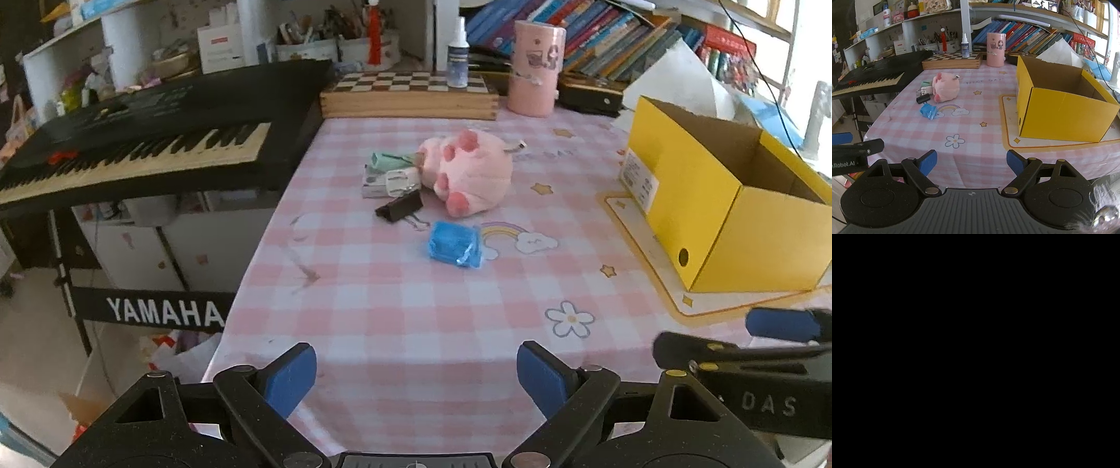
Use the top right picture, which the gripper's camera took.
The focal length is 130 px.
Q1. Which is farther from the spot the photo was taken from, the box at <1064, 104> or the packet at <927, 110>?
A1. It's the packet.

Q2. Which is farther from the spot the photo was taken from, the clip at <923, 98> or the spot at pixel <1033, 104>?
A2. It's the clip at <923, 98>.

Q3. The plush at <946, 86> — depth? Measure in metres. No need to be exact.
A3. 0.34 metres from the camera.

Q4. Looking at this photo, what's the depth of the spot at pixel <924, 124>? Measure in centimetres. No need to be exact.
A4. 31 centimetres or so.

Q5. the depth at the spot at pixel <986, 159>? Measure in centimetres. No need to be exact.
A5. About 24 centimetres.

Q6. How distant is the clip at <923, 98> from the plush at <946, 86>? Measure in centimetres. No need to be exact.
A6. About 9 centimetres.

